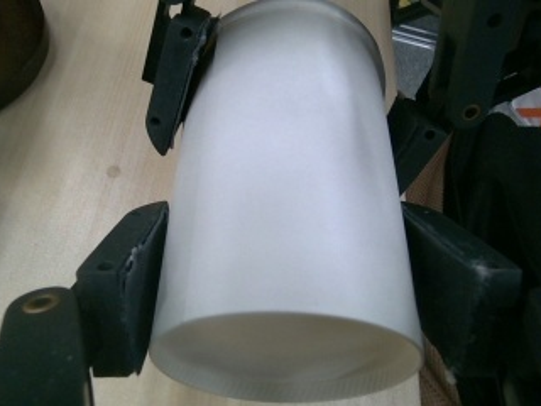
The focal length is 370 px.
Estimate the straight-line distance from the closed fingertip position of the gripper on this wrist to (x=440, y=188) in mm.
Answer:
238

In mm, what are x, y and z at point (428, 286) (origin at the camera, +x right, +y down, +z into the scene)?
(33, 17, 79)

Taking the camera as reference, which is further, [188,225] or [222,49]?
[222,49]

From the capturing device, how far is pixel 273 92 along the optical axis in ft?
0.258

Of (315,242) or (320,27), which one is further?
(320,27)

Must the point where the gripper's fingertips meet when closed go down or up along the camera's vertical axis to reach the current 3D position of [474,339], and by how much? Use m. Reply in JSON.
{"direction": "down", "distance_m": 0.017}

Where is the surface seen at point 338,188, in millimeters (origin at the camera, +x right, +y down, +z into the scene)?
(12, -3, 68)

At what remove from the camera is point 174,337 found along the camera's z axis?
6.6 centimetres

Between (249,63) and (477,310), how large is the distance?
2.68 inches

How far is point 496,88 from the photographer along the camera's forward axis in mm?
106

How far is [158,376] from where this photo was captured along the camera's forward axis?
13.9 centimetres

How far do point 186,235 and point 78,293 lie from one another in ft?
0.071

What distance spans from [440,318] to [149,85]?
17.1 centimetres

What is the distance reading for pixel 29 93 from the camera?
0.167 m

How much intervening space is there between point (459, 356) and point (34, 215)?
6.18 inches

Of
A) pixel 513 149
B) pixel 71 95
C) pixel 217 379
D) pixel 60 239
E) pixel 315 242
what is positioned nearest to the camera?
pixel 315 242

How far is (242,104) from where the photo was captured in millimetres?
78

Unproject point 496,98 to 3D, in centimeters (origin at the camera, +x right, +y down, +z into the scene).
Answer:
(6.3, -2.9, 10.6)

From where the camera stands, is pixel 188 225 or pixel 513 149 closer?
pixel 188 225

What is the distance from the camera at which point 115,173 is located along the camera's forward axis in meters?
0.165

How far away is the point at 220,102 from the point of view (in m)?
0.081

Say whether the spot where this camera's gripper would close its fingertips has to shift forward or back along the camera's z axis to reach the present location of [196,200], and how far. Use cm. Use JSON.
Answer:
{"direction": "back", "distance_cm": 4.2}

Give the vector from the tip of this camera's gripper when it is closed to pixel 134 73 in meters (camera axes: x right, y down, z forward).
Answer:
(-0.074, -0.076, 0.074)

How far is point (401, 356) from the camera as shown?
7.0cm

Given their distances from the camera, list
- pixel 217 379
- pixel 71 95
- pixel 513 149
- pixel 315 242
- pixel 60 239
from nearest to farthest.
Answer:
1. pixel 315 242
2. pixel 217 379
3. pixel 60 239
4. pixel 71 95
5. pixel 513 149

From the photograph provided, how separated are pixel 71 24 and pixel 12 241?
121 mm

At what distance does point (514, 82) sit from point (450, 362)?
0.076m
